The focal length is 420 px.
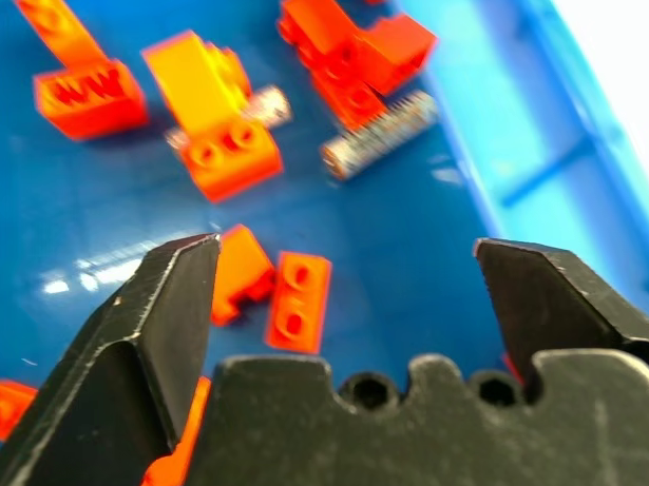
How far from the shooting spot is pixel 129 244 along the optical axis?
156 millimetres

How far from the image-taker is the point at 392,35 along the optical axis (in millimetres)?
158

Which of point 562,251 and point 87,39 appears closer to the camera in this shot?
point 562,251

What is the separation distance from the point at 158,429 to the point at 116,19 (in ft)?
0.61

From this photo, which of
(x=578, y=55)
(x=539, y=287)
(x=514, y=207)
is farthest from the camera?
(x=514, y=207)

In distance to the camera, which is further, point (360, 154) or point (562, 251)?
point (360, 154)

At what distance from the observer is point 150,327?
0.06 metres

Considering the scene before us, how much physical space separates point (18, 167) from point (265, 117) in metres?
0.10

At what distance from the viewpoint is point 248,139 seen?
0.480ft

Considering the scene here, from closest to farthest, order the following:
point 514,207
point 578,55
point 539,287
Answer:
1. point 539,287
2. point 578,55
3. point 514,207

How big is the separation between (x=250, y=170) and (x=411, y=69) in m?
0.07

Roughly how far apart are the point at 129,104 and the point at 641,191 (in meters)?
0.16

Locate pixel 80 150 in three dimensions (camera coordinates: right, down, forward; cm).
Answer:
(-9.8, -3.8, 16.5)

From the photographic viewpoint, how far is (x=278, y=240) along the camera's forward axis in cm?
15.6

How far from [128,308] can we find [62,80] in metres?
0.13

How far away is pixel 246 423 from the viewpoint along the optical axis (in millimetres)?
47

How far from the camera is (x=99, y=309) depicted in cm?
6.5

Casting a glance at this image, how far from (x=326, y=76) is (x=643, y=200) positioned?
0.379 feet

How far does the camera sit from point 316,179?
6.41 inches

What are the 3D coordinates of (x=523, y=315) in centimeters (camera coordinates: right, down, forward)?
(4.0, 1.4, 8.3)

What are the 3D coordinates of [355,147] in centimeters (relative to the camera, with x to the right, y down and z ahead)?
(1.1, -3.6, 15.4)

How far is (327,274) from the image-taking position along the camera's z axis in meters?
0.15

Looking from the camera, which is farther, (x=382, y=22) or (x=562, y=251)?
(x=382, y=22)
